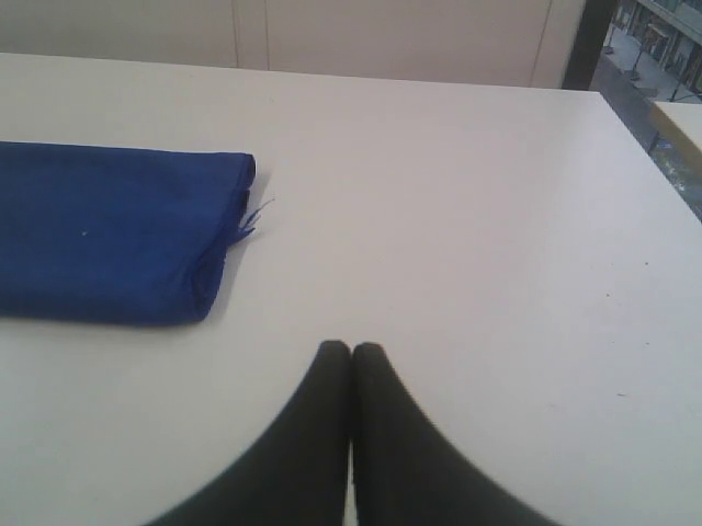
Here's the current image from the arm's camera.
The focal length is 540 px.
**Question:** I'm checking: the point at <664, 478> further than 100 mm from the camera? Return a boolean.
**Answer:** true

**Question:** Estimate the camera's range to the point at <474, 134>. Report lengths in millimetres.
**Answer:** 580 mm

**Question:** At what distance from the camera does the point at <522, 343> appear, in millimetres?
**Answer:** 337 mm

**Question:** What's the range from the camera to the point at <504, 390>, in millimetres?
**Answer:** 307 mm

